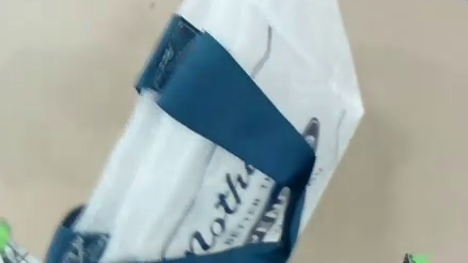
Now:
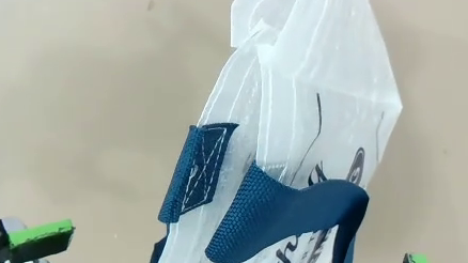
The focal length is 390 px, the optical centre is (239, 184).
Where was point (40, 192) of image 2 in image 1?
[25, 172]
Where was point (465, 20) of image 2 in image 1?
[437, 47]
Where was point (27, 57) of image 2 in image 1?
[39, 42]
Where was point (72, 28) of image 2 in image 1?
[87, 21]
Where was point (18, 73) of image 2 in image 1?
[28, 56]
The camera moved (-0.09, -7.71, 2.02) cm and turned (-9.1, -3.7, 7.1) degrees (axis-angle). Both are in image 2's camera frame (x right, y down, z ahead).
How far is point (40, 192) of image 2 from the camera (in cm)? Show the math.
Same point in image 1: (25, 172)
Lens distortion: too large to triangulate
Depth by eye ≈ 51.9 cm
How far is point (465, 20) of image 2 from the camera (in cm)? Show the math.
Same point in image 1: (437, 47)
Lens distortion: too large to triangulate
Depth by eye ≈ 31.5 cm
